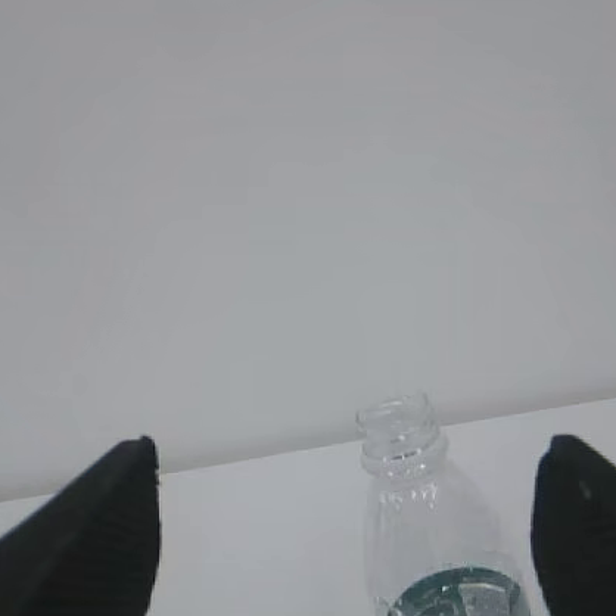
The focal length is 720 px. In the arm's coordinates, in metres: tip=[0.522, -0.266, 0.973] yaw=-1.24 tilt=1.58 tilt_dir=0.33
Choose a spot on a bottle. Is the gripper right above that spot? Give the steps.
Bottle: at (447, 594)
Where the gripper would land: below the picture
Error right in the picture: about 0.010 m
Error up in the picture: about 0.101 m
Picture right, in the arm's axes = (cos(yaw), sin(yaw)) = (cos(-1.24), sin(-1.24)) = (0.325, -0.946)
Picture up, in the arm's axes = (-sin(yaw), cos(yaw)) = (0.946, 0.325)
Move = error right * picture right + error up * picture up = 0.010 * (0.325, -0.946) + 0.101 * (0.946, 0.325) = (0.099, 0.023) m
Goal = tip + move = (0.522, -0.266) + (0.099, 0.023) = (0.621, -0.243) m
Distance to move = sqrt(0.099^2 + 0.023^2) = 0.102 m
Lined up (within 0.02 m)? 0.102 >= 0.02, so no
